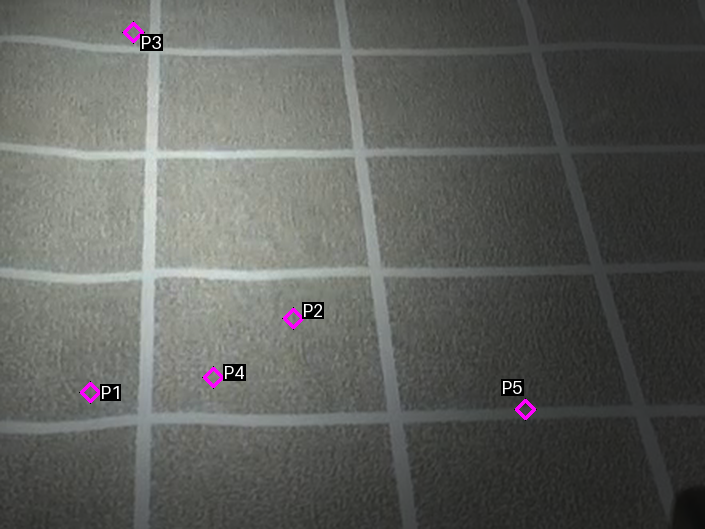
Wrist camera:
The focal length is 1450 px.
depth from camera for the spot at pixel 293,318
The image puts the spot at pixel 293,318 at a depth of 32.8 centimeters.

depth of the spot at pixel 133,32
Measured from the camera, the spot at pixel 133,32 is 40.4 centimeters away.

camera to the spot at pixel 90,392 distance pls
The distance from the camera to the spot at pixel 90,392 is 31.0 centimeters.

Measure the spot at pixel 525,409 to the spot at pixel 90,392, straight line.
Between the spot at pixel 525,409 and the spot at pixel 90,392, the distance is 9.3 centimeters.

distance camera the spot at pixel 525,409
The range from the camera to the spot at pixel 525,409 is 31.2 centimeters.

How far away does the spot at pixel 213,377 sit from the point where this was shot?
The distance between the lens and the spot at pixel 213,377 is 31.4 centimeters.

